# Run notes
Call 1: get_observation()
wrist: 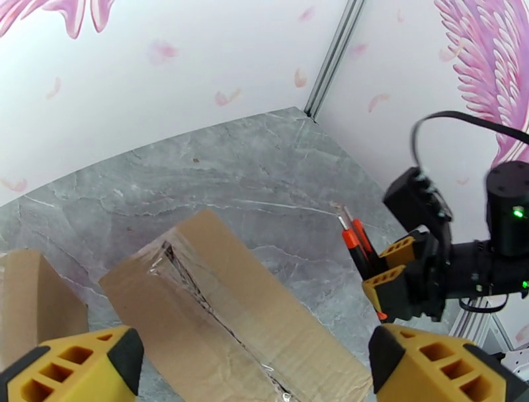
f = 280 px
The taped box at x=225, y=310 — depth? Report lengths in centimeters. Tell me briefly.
Somewhere near 20.9 centimeters.
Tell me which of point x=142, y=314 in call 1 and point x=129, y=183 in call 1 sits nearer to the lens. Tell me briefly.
Point x=142, y=314 in call 1 is closer.
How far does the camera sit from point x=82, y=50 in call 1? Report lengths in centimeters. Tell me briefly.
Depth: 29.9 centimeters.
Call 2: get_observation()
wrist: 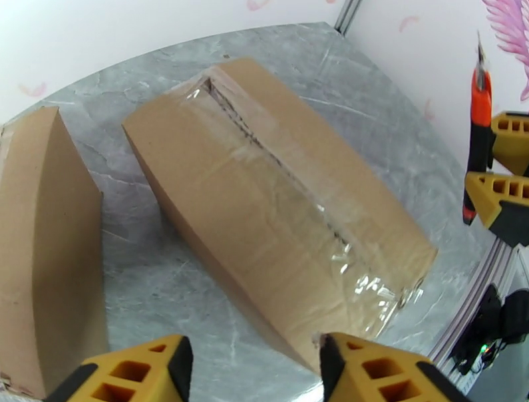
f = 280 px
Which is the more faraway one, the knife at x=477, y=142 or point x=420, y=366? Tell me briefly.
Probably the knife at x=477, y=142.
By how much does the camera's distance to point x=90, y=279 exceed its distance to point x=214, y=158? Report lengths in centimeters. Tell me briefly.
Something like 5.6 centimeters.
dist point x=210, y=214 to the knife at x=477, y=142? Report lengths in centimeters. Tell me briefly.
Around 17.2 centimeters, point to point.
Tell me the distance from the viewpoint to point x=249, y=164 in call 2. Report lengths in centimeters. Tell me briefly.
Close to 17.9 centimeters.
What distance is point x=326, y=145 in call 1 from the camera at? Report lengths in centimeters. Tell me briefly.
68.5 centimeters or so.
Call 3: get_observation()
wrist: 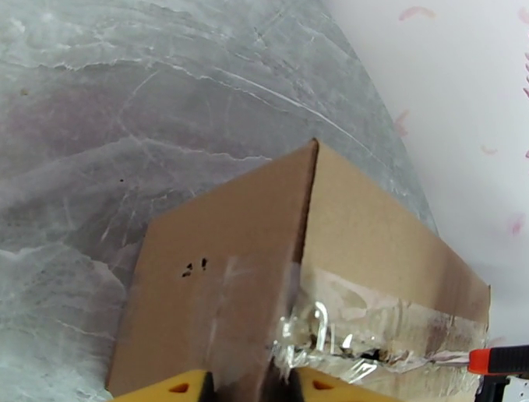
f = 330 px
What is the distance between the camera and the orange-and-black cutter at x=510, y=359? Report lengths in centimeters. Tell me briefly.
10.6 centimeters.
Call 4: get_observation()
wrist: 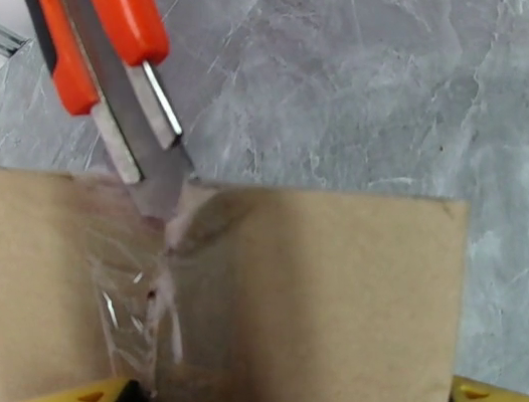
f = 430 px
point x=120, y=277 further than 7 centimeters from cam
yes
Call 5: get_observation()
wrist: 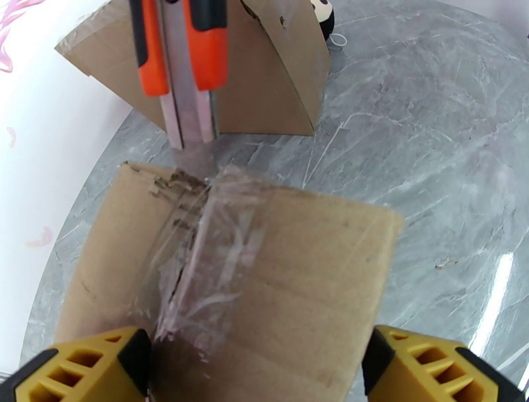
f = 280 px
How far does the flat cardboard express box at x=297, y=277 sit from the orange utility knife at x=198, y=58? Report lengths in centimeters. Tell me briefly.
~7.1 centimeters
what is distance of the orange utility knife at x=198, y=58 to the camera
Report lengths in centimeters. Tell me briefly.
It's about 7.2 centimeters away.
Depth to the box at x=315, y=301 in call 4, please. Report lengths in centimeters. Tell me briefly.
7.1 centimeters or so.
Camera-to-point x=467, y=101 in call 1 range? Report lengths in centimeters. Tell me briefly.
Its depth is about 43.9 centimeters.
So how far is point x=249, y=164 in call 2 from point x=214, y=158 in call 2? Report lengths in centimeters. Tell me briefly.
2.4 centimeters
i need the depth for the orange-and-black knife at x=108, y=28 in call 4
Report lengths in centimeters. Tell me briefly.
It's roughly 7.9 centimeters from the lens.
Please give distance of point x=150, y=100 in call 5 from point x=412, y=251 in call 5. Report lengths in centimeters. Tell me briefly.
32.3 centimeters or so.
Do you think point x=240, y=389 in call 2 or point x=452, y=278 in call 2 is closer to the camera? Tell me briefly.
Point x=240, y=389 in call 2 is nearer.
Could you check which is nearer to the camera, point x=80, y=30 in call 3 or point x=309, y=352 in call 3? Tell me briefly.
The closer one is point x=309, y=352 in call 3.
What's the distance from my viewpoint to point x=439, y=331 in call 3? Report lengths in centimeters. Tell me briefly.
Roughly 13.8 centimeters from the viewpoint.
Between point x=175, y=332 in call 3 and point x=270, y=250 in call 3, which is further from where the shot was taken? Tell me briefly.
Probably point x=175, y=332 in call 3.
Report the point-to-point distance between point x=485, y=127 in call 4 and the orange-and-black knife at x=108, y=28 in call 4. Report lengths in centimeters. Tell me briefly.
21.0 centimeters or so.
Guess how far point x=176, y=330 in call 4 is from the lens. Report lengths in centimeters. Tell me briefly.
Depth: 8.2 centimeters.
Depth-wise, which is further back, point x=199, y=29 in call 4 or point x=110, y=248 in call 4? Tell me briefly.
point x=199, y=29 in call 4
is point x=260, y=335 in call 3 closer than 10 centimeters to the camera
yes
